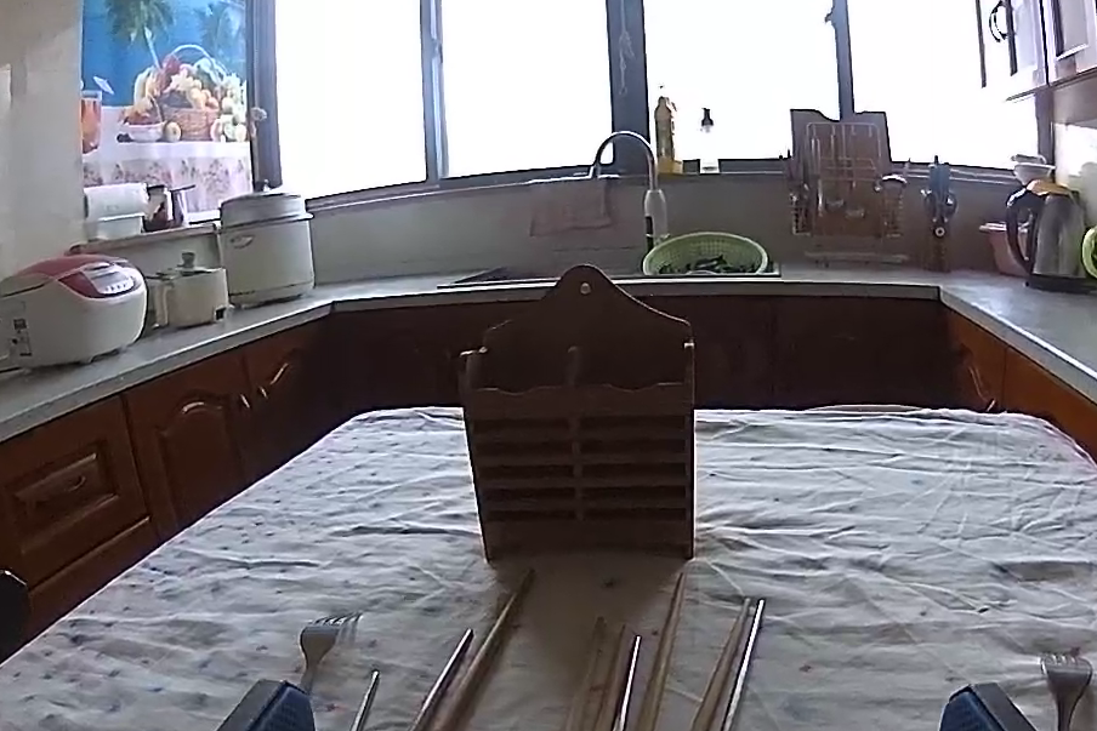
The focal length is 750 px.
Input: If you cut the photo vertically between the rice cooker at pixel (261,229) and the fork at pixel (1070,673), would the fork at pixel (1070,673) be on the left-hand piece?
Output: No
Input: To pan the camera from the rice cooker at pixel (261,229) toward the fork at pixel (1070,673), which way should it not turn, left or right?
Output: Left
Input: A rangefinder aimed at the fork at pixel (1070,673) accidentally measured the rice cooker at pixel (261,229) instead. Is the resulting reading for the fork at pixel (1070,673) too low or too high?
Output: Too high
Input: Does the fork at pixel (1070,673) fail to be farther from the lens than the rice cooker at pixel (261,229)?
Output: Yes
